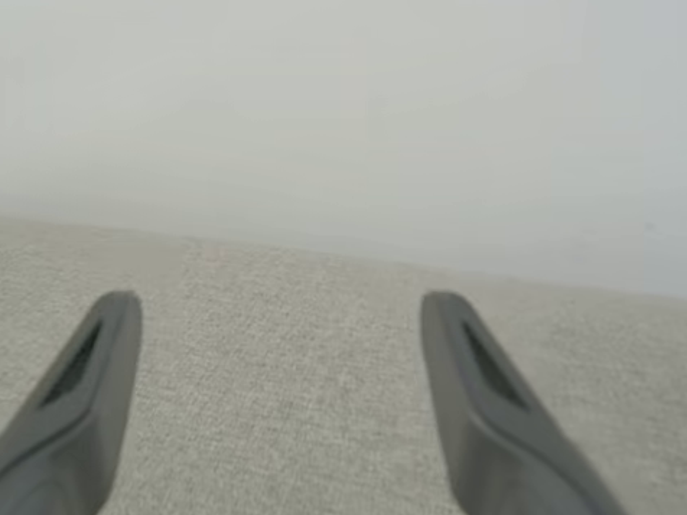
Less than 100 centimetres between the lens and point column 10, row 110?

yes

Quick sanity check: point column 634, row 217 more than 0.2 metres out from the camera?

yes

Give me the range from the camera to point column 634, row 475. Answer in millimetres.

214 millimetres

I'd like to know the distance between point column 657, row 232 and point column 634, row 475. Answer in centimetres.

29.5 centimetres

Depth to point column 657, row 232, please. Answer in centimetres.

47.4 centimetres

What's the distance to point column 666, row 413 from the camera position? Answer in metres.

0.244 metres

